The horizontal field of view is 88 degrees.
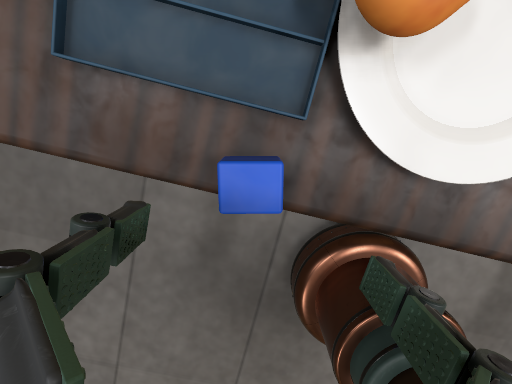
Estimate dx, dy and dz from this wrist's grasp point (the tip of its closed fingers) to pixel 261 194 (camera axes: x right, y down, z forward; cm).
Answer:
(0.3, -3.2, 7.6)

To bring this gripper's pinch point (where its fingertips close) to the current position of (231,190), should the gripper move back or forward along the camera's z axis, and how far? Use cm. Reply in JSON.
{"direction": "forward", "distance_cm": 7.5}

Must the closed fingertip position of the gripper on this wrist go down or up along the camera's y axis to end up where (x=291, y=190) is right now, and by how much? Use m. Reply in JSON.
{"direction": "up", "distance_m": 0.036}

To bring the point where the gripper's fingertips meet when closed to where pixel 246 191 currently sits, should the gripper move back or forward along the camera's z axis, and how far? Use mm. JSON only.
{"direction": "forward", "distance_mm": 76}

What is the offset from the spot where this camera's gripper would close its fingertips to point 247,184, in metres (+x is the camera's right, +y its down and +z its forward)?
(-0.010, -0.041, 0.074)

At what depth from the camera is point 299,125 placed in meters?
0.272

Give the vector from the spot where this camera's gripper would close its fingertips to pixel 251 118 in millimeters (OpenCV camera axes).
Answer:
(-6, -109, 104)

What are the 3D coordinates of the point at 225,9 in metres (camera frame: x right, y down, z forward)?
(-0.028, -0.166, 0.243)

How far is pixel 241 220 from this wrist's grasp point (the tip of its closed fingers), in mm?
982

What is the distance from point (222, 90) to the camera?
0.259 meters

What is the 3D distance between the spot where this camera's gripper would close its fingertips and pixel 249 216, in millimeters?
975

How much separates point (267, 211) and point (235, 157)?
63 mm

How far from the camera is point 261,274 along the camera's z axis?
1.205 meters

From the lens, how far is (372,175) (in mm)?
284

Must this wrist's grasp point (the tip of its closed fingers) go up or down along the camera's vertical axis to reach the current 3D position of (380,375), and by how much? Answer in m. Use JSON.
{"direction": "down", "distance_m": 0.404}

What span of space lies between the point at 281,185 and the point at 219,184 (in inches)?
2.20

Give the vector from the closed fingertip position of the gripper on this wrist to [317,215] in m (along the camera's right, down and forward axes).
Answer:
(0.067, -0.008, 0.132)

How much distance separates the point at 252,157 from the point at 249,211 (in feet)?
0.178

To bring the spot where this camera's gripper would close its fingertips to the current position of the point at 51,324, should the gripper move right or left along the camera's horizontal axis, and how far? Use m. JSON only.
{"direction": "left", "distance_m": 0.053}

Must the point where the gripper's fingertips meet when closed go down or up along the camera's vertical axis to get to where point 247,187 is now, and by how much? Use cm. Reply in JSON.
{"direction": "up", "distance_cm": 3.9}
